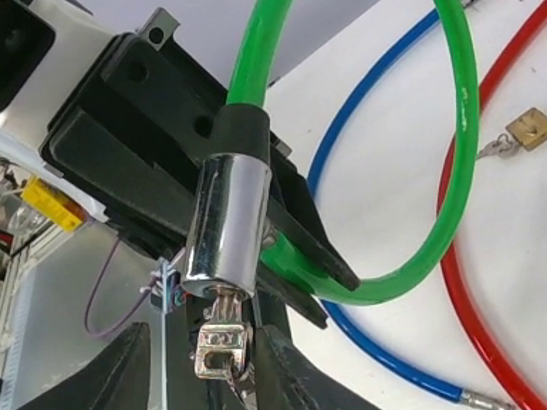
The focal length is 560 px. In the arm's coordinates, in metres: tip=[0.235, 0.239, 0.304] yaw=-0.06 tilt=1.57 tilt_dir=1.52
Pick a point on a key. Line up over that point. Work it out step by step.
Key: at (219, 344)
Spot straight below the gripper: (219, 343)
Gap right in the picture ≈ -0.001 m
Gap up in the picture ≈ 0.001 m
Picture right, in the arm's axes = (cos(yaw), sin(yaw)) = (cos(-0.06), sin(-0.06)) = (0.998, -0.060)
Picture up, in the arm's axes = (-sin(yaw), cos(yaw)) = (0.060, 0.998)
Move = gap right * picture right + gap up * picture up = -0.001 * (0.998, -0.060) + 0.001 * (0.060, 0.998) = (-0.001, 0.001) m
Goal = tip + move = (0.235, 0.239) + (-0.001, 0.001) = (0.234, 0.240) m
Distance to move = sqrt((-0.001)^2 + 0.001^2) = 0.001 m
Lined up before moving (within 0.02 m)? 0.001 < 0.02, so yes
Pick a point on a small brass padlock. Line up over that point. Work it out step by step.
Small brass padlock: at (527, 132)
Spot straight below the gripper: (219, 343)
Gap right in the picture ≈ 0.091 m
Gap up in the picture ≈ 0.283 m
Picture right, in the arm's axes = (cos(yaw), sin(yaw)) = (cos(-0.06), sin(-0.06)) = (0.998, -0.060)
Picture up, in the arm's axes = (-sin(yaw), cos(yaw)) = (0.060, 0.998)
Move = gap right * picture right + gap up * picture up = 0.091 * (0.998, -0.060) + 0.283 * (0.060, 0.998) = (0.108, 0.277) m
Goal = tip + move = (0.235, 0.239) + (0.108, 0.277) = (0.343, 0.516) m
Distance to move = sqrt(0.108^2 + 0.277^2) = 0.297 m
Lined up before moving (within 0.02 m)? 0.297 >= 0.02, so no
